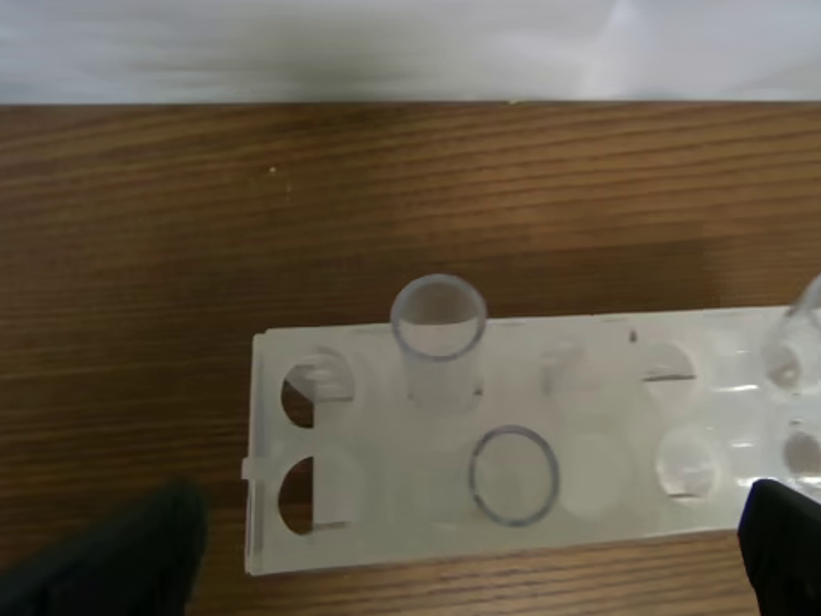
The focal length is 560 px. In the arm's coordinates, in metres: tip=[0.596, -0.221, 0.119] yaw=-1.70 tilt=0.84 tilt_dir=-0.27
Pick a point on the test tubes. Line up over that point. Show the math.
Test tubes: at (513, 474)
Where the gripper would land: (455, 515)
Offset right in the image: about 0.014 m
Offset up in the image: about 0.010 m
Image right, in the arm's axes = (cos(yaw), sin(yaw)) = (cos(-1.70), sin(-1.70)) = (-0.129, -0.992)
Image up, in the arm's axes = (-sin(yaw), cos(yaw)) = (0.992, -0.129)
Move = offset right * image right + offset up * image up = 0.014 * (-0.129, -0.992) + 0.010 * (0.992, -0.129) = (0.008, -0.015) m
Target = tip + move = (0.596, -0.221) + (0.008, -0.015) = (0.604, -0.236) m
Distance to move = sqrt(0.008^2 + (-0.015)^2) = 0.017 m
Lined up before the move (within 0.02 m)? 0.017 < 0.02, so yes
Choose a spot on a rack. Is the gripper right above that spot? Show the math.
Rack: at (618, 426)
Where the gripper would land: (455, 515)
Offset right in the image: about 0.039 m
Offset up in the image: about 0.022 m
Image right, in the arm's axes = (cos(yaw), sin(yaw)) = (cos(-1.70), sin(-1.70)) = (-0.129, -0.992)
Image up, in the arm's axes = (-sin(yaw), cos(yaw)) = (0.992, -0.129)
Move = offset right * image right + offset up * image up = 0.039 * (-0.129, -0.992) + 0.022 * (0.992, -0.129) = (0.017, -0.042) m
Target = tip + move = (0.596, -0.221) + (0.017, -0.042) = (0.613, -0.263) m
Distance to move = sqrt(0.017^2 + (-0.042)^2) = 0.045 m
Lined up (within 0.02 m)? 0.045 >= 0.02, so no
